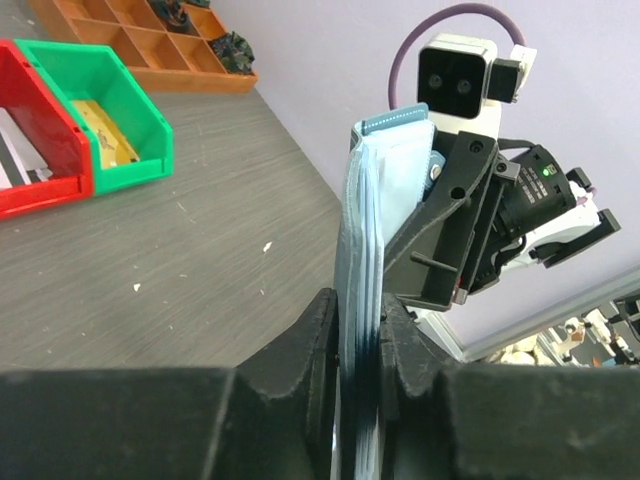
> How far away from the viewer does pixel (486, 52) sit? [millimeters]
I'd say 241 millimeters.
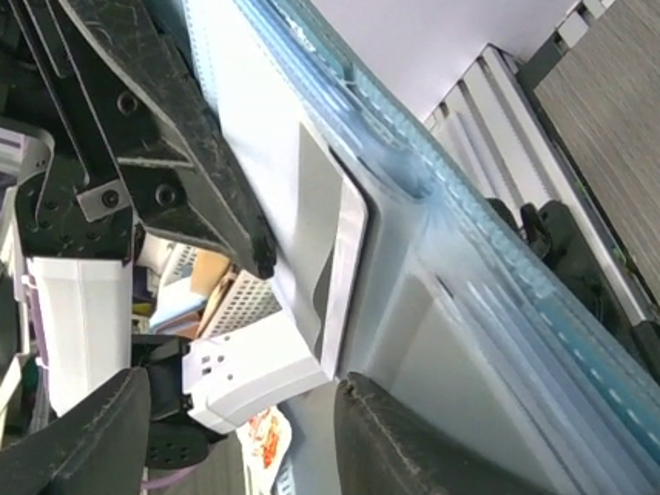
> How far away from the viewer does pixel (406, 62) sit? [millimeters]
I'd say 704 millimeters.
